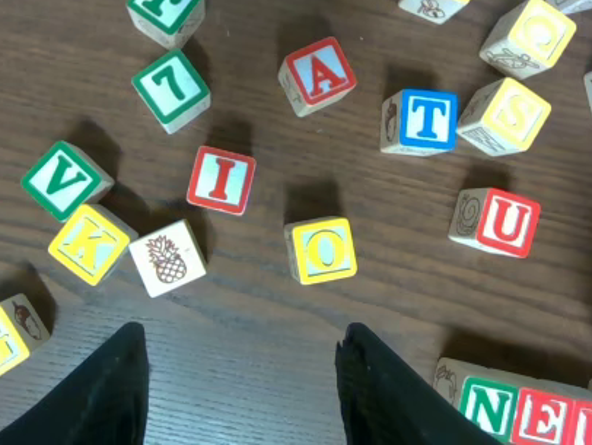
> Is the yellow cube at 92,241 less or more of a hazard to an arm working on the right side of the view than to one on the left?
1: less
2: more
1
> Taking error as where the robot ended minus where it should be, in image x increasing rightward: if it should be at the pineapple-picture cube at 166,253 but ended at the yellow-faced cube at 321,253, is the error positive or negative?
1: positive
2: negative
1
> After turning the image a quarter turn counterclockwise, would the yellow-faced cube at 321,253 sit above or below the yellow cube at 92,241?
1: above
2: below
1
